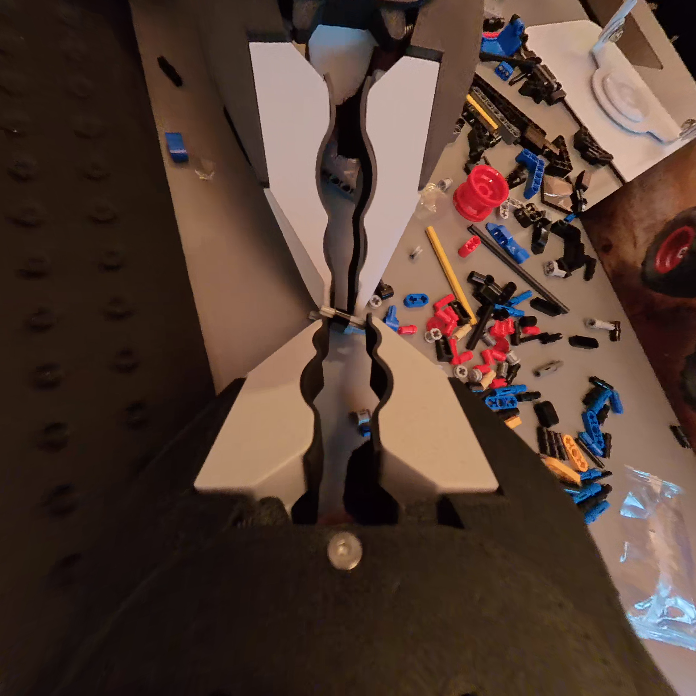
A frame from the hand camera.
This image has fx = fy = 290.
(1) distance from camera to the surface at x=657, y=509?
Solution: 186 millimetres.
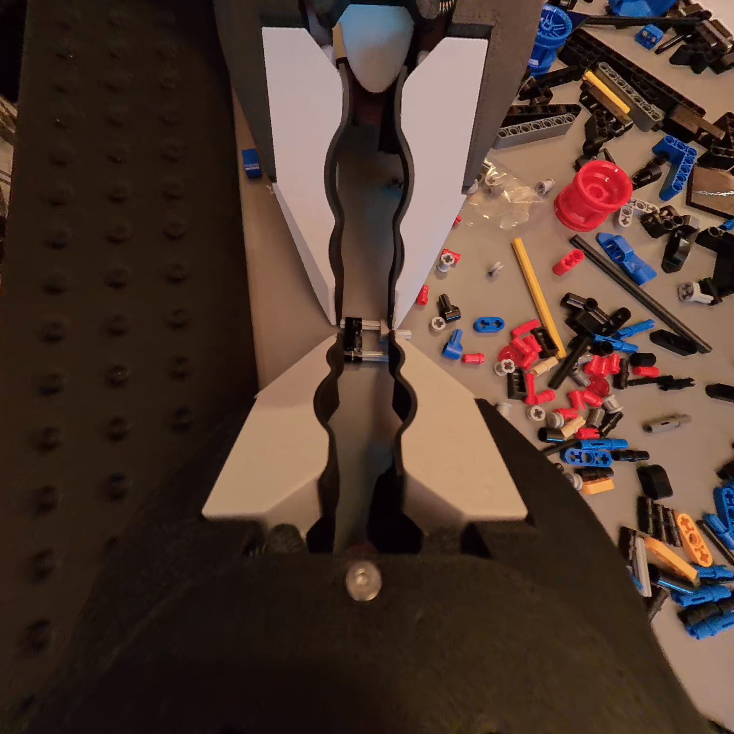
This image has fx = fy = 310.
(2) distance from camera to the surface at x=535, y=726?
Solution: 37 millimetres.
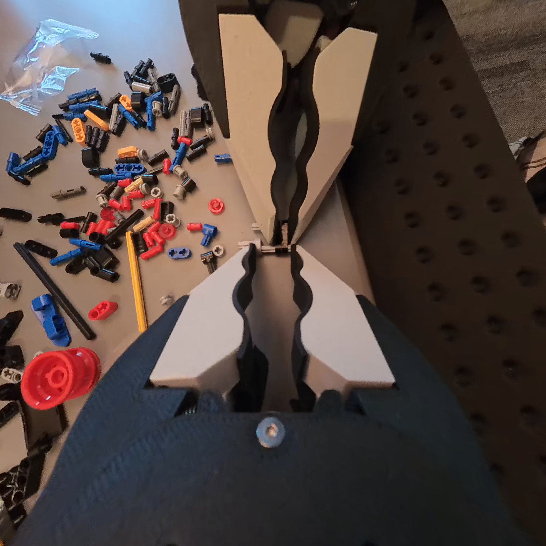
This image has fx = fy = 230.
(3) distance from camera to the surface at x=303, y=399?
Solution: 137 millimetres.
